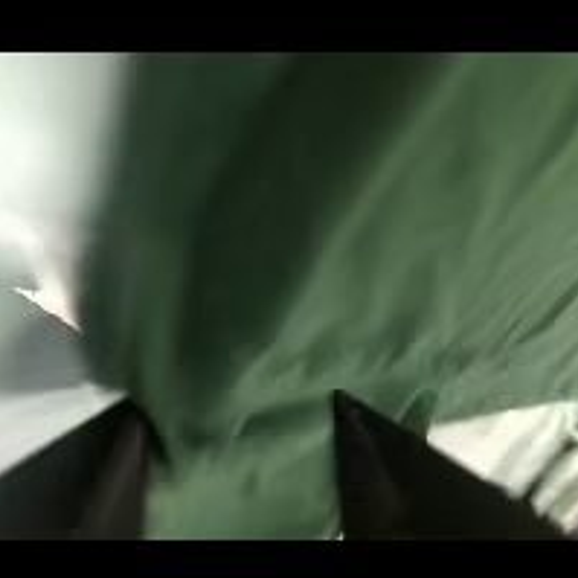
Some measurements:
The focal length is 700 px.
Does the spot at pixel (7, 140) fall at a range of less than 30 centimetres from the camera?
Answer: yes
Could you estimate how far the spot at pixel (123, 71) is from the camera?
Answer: It's about 11.9 centimetres away.
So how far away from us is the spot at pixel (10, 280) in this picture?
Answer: It's 12.9 centimetres away.
